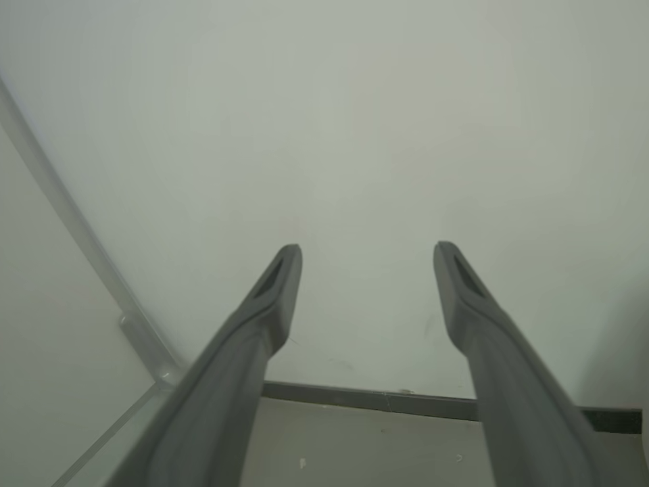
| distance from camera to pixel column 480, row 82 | 29.2 cm |
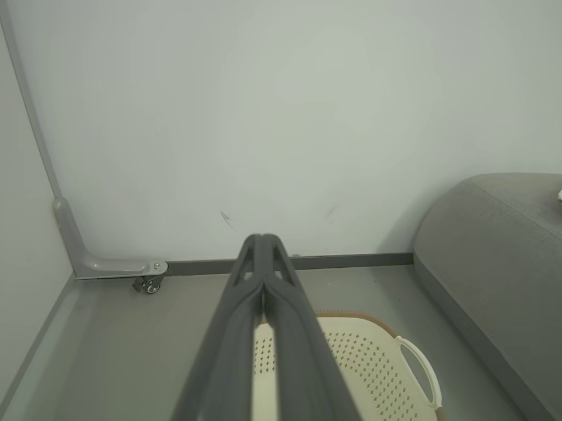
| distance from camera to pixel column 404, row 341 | 47.3 cm |
